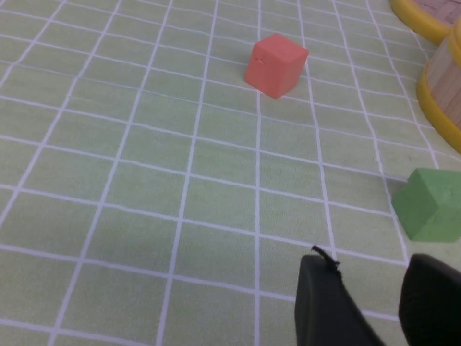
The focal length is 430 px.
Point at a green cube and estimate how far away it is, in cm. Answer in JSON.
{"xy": [439, 207], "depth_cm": 26.4}
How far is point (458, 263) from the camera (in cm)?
27.9
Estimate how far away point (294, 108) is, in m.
0.37
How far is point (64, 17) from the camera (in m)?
0.40
